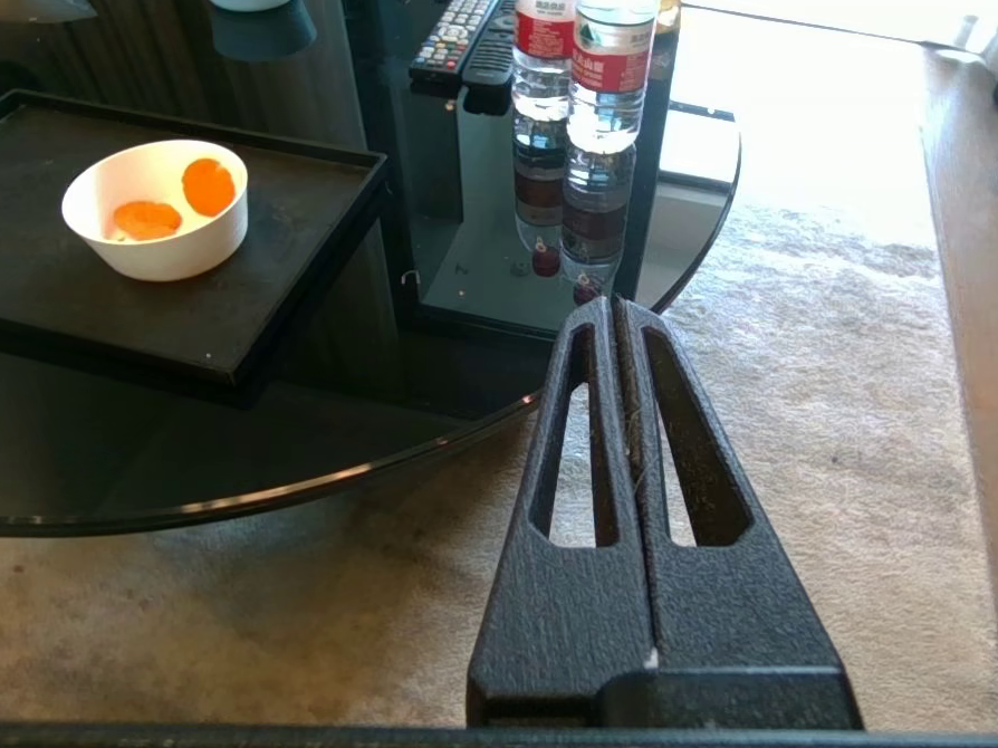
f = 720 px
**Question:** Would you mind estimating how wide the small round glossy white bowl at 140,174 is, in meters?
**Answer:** 0.12 meters

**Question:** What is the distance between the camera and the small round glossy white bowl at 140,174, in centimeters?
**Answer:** 53 centimeters

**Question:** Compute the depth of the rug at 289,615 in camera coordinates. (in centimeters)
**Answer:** 78 centimeters

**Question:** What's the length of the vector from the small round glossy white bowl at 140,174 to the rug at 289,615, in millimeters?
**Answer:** 489 millimeters

